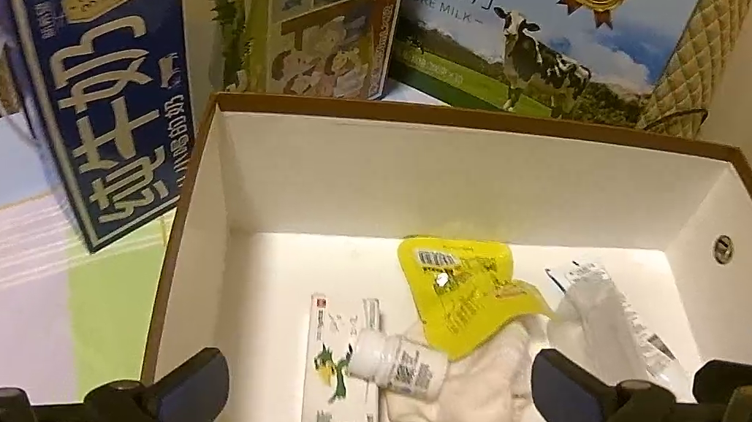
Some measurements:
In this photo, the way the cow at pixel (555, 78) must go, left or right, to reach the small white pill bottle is left.
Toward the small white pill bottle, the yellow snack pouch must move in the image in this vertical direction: down.
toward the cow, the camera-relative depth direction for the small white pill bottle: farther
